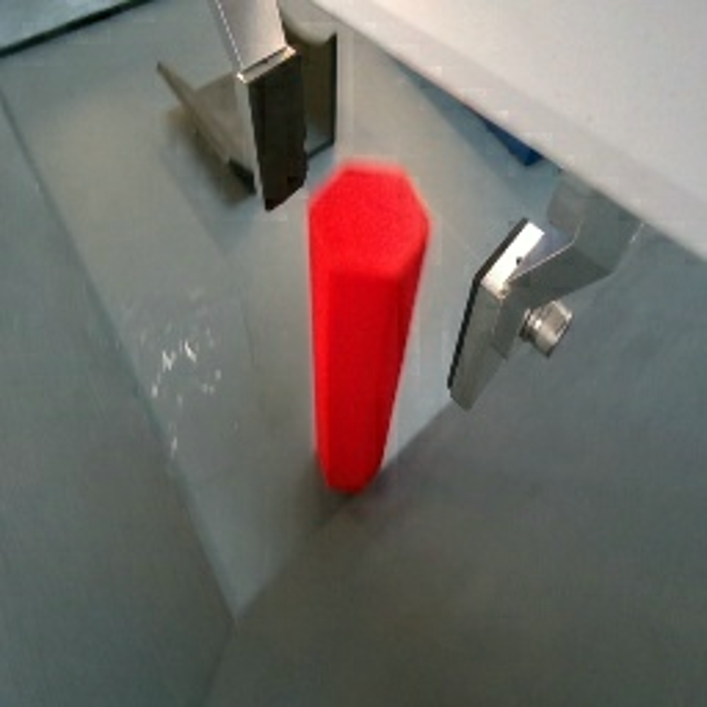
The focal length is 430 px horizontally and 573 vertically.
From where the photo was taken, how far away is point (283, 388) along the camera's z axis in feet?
0.937

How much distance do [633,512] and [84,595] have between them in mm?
217

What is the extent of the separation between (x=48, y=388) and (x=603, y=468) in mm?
271

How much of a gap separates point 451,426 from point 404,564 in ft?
0.275

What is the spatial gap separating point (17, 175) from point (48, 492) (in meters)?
0.231

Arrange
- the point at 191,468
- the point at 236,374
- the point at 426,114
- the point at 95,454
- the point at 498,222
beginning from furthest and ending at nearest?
the point at 426,114, the point at 498,222, the point at 236,374, the point at 191,468, the point at 95,454

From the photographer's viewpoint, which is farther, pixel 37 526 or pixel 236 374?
pixel 236 374

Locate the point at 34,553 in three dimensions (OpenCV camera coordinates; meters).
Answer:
(-0.130, 0.063, 0.178)

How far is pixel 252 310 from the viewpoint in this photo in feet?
1.020

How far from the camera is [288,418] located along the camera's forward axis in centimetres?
27.7

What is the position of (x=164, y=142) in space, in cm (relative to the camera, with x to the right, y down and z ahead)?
(-16.3, -14.2, 38.4)

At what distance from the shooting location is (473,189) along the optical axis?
372mm

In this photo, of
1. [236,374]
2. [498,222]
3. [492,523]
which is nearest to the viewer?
[492,523]

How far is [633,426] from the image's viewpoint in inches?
7.07

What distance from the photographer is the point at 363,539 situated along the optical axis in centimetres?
21.2

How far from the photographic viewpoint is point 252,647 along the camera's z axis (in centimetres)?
19.2

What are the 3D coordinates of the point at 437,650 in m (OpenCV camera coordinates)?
(0.032, 0.077, 0.147)

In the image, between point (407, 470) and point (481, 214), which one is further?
point (481, 214)

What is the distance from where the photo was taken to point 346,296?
0.139 metres

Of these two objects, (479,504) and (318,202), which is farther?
(479,504)

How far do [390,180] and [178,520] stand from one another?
0.578 feet

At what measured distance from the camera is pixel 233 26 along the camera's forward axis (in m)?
0.135

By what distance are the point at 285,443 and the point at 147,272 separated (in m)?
0.151
